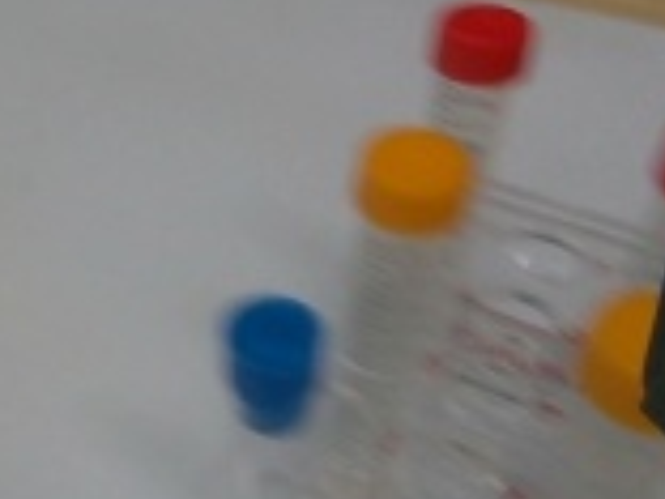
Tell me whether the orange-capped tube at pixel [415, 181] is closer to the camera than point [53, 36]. Yep
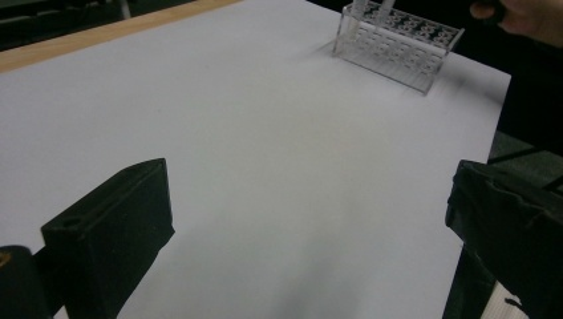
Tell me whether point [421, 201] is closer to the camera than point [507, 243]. Nope
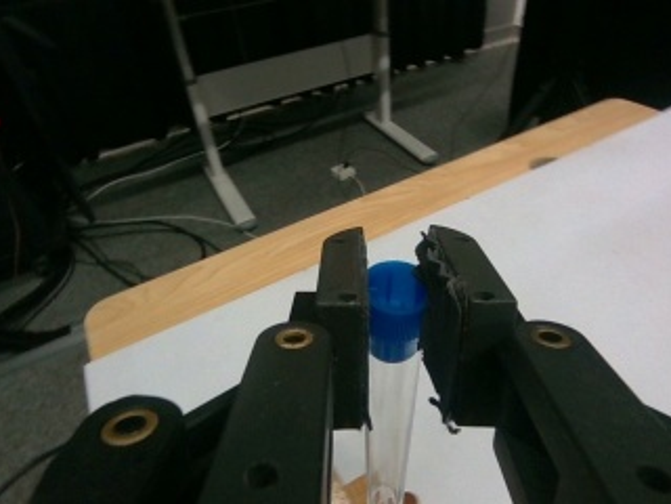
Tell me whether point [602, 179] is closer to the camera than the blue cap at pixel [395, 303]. Nope
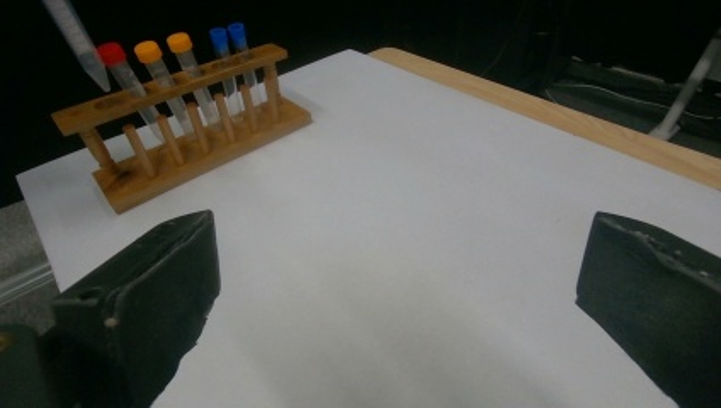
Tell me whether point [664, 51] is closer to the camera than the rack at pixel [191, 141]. Nope
